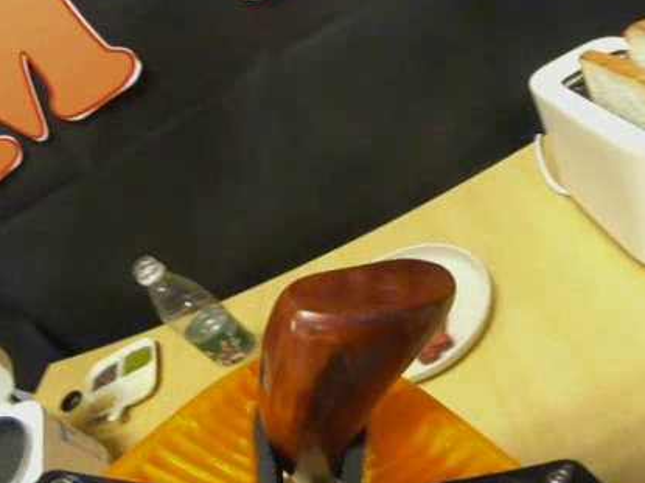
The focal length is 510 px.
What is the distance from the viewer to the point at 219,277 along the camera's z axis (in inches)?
31.03

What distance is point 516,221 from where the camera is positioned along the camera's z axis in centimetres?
56.3

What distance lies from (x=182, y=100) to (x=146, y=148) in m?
0.096

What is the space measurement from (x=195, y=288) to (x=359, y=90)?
34.2cm

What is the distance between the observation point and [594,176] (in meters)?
0.414

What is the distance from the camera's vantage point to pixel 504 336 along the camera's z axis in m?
0.457

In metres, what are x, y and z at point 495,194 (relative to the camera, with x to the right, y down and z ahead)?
(0.225, -0.061, 0.623)

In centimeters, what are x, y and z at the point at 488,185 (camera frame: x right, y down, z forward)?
(22.5, -7.8, 64.5)

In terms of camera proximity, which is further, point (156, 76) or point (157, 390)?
point (157, 390)

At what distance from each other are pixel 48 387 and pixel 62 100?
63.6cm

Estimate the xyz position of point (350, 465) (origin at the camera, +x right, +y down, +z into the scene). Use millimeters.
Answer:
(6, 56, 99)

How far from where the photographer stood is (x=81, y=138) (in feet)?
2.056

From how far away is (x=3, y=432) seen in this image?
1.549 feet

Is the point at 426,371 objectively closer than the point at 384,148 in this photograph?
Yes

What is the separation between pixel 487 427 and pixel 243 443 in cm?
35.3

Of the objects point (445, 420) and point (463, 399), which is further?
point (463, 399)

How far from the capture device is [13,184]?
26.10 inches

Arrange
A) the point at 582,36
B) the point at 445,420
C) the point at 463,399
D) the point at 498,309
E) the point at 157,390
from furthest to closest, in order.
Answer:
the point at 157,390, the point at 582,36, the point at 498,309, the point at 463,399, the point at 445,420

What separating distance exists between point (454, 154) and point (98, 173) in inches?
20.01

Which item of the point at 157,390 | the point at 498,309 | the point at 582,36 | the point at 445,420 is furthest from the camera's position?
the point at 157,390

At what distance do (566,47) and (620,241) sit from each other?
0.338 m

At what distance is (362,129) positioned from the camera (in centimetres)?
64.1

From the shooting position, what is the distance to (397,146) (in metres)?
0.659
